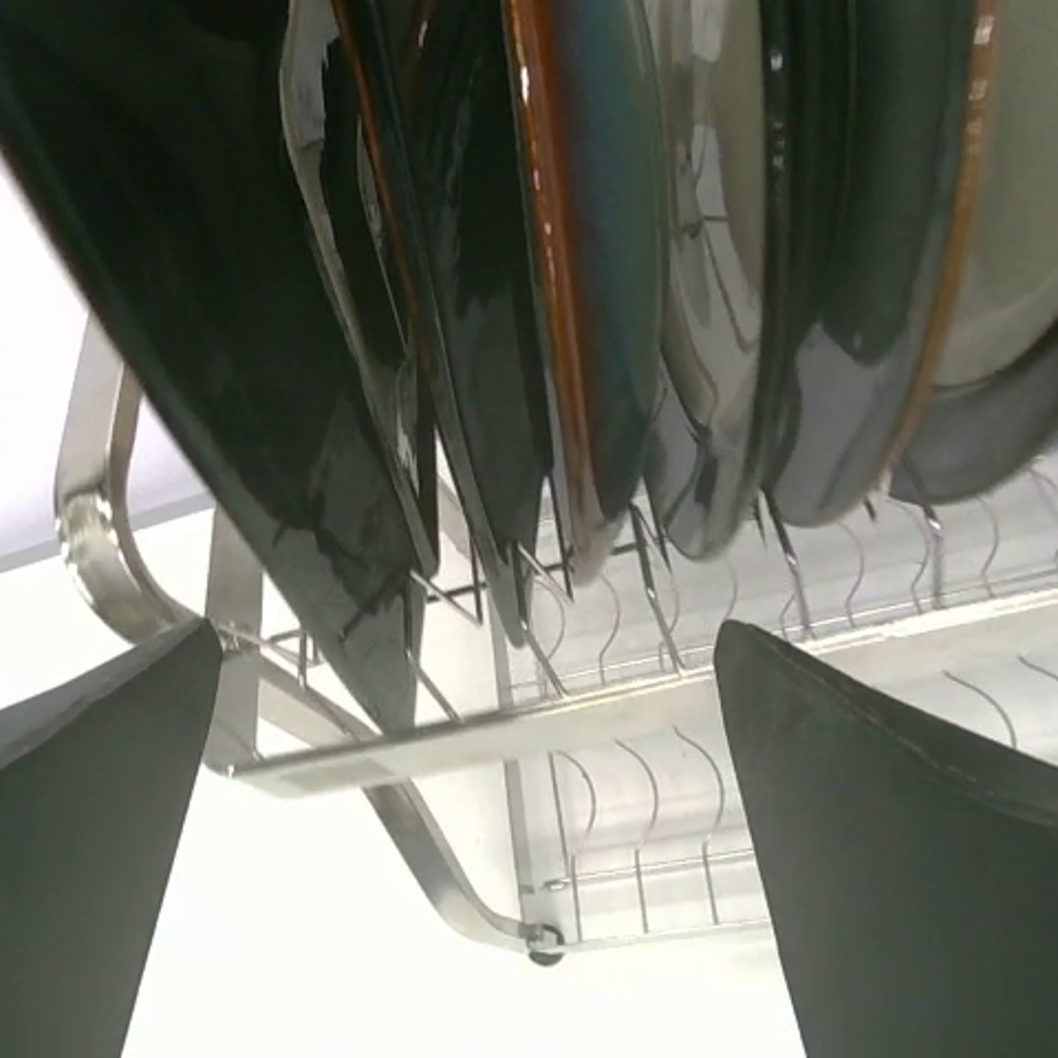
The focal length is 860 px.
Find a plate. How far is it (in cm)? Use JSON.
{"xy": [585, 93], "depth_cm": 12.1}
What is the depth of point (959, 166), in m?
0.122
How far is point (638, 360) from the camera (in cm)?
15.9
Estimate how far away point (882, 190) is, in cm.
12.8
